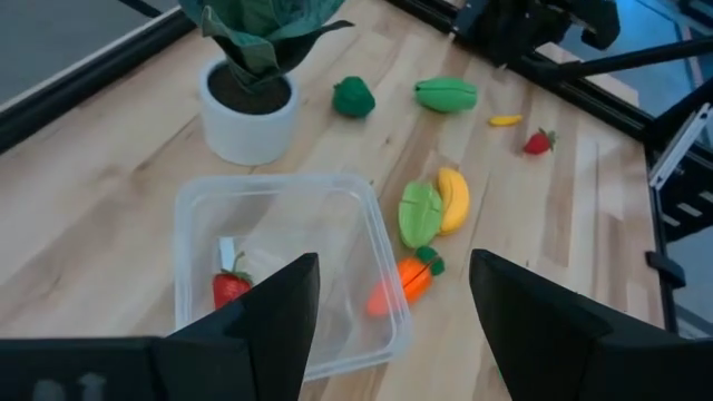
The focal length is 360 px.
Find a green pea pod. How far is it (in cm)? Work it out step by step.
Pixel: (447, 94)
Edge pixels: (416, 94), (476, 94)
Span in the image = 476 - 416 = 60 px
True span ≈ 8.8 cm
Distance from the camera = focal length · true span / span in the image = 360 · 8.8 / 60 = 52.8 cm
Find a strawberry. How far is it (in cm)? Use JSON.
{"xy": [540, 143], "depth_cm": 54.1}
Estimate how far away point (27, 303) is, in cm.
27.5
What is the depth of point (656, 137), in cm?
65.3
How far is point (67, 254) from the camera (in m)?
0.30
